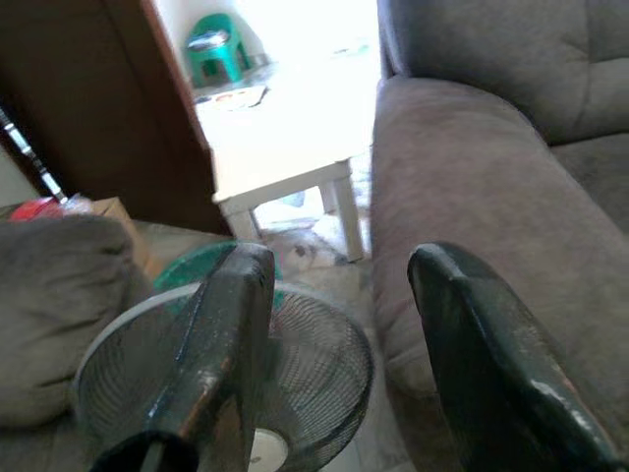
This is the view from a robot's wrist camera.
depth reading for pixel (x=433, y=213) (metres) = 0.387
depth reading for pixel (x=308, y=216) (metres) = 1.341
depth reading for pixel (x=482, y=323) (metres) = 0.066
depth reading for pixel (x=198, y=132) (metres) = 1.129
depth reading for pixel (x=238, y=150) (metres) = 1.107
